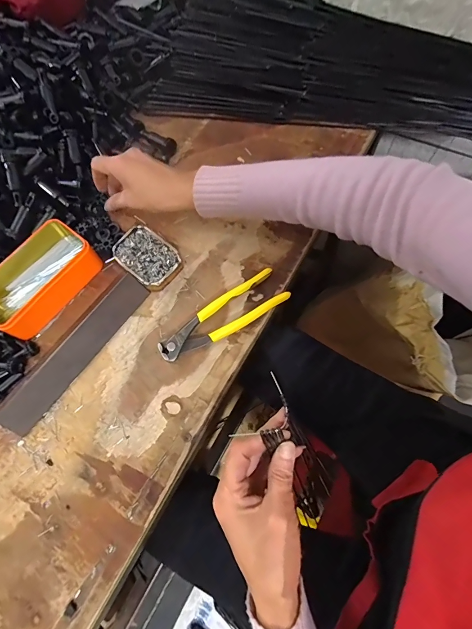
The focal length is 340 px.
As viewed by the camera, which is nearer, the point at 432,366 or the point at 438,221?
the point at 438,221

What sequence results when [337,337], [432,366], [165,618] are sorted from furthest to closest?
[165,618] > [337,337] > [432,366]

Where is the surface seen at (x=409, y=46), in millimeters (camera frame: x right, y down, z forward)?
(243, -378, 483)

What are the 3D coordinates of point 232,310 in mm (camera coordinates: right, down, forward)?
(-5, -5, 417)

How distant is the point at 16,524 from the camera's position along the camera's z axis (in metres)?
0.341

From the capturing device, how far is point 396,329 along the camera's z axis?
0.537 metres

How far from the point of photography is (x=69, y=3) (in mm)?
528

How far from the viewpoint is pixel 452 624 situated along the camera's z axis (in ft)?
0.733

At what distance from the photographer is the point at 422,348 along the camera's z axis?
1.708 feet

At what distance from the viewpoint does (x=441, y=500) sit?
0.292 metres

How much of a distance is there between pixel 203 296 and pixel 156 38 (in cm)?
44.0

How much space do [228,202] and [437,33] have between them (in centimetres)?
40.6

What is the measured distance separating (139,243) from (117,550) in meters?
0.345

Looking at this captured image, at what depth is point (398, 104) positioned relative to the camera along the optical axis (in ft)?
1.605

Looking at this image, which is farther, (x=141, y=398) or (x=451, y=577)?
(x=141, y=398)

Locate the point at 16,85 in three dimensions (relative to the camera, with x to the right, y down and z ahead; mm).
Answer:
(-317, -330, 476)

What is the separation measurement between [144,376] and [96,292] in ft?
0.432

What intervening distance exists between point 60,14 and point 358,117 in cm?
49.8

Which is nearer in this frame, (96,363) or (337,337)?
(96,363)

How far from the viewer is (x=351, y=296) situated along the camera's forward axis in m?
0.630

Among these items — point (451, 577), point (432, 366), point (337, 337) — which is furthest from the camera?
point (337, 337)

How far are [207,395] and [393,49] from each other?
54.6 centimetres

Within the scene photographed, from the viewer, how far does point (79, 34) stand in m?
0.530
